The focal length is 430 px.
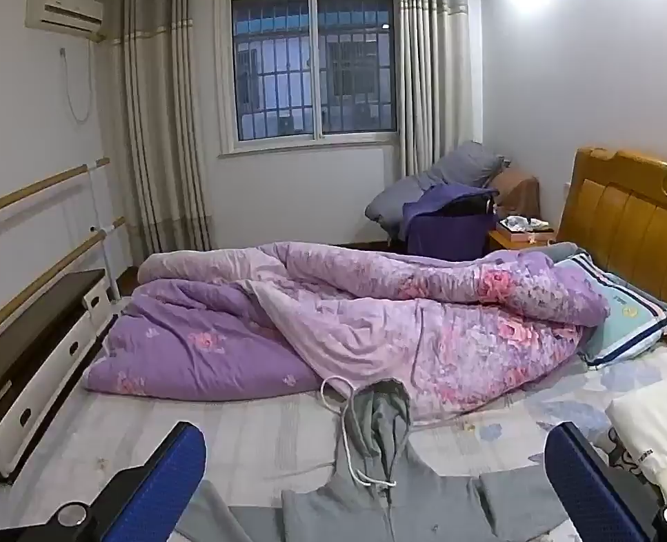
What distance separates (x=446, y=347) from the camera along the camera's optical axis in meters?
1.09

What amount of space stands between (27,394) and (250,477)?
4.642 ft

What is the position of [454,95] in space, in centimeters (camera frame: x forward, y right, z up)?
(315.7, 95.7, 146.3)

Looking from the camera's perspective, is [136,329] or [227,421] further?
[136,329]

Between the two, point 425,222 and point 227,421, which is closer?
point 227,421

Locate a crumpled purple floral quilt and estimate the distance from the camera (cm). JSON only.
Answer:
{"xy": [349, 325], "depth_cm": 119.3}

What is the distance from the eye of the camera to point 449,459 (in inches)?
34.11

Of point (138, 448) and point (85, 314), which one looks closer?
point (138, 448)

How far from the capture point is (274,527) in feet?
2.38

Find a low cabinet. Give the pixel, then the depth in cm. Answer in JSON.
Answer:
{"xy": [32, 353], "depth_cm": 168.1}

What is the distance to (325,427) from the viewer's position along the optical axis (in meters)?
1.00

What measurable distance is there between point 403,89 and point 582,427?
2909mm

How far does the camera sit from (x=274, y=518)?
749mm

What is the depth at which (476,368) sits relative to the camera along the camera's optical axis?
3.354 ft

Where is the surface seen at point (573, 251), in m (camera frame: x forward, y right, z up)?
(1.636, 1.044, 0.105)

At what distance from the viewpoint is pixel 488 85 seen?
303.4 centimetres

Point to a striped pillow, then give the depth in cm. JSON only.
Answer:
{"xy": [625, 305], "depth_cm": 119.6}

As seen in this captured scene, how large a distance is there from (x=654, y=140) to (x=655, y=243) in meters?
0.45

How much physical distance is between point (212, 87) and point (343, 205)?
1.53m

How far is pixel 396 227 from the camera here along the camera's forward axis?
2.69 meters
